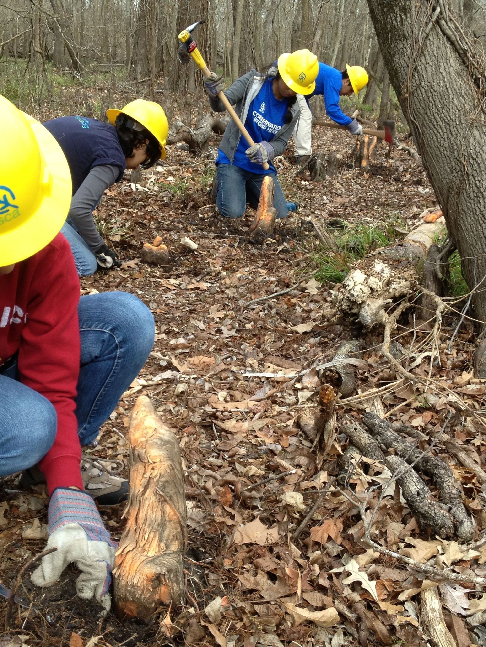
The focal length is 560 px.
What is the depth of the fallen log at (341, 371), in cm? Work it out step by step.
Edge pixels: (361, 342), (330, 384)
Physical size ~ 26.2 cm
Size in the image = sqrt((361 - 330)**2 + (384 - 342)**2) = 52 px
Distance = focal length * physical size / size in the image = 560 * 26.2 / 52 = 282.2 cm
